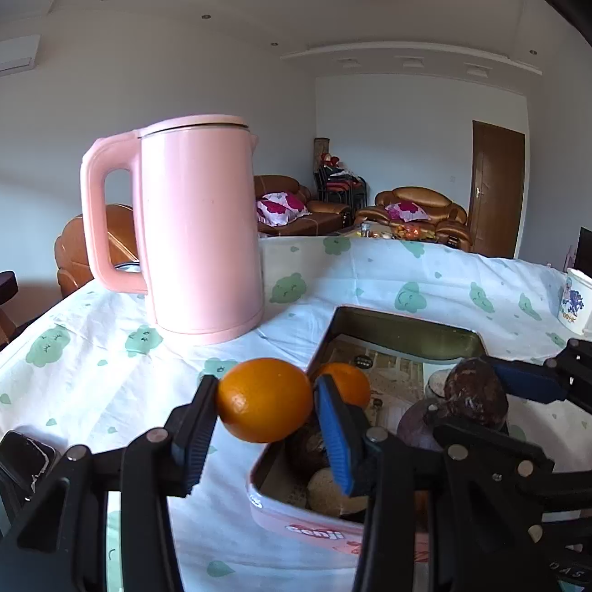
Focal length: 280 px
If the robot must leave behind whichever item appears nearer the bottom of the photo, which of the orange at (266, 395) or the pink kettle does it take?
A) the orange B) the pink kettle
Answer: B
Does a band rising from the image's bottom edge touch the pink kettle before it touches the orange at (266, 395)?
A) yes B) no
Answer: B
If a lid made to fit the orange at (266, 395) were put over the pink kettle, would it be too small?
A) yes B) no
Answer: A
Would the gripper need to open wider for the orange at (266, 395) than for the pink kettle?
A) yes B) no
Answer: B
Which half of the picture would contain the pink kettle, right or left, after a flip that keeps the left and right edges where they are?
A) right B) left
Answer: B
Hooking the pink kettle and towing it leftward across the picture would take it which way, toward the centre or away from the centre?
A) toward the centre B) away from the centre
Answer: B
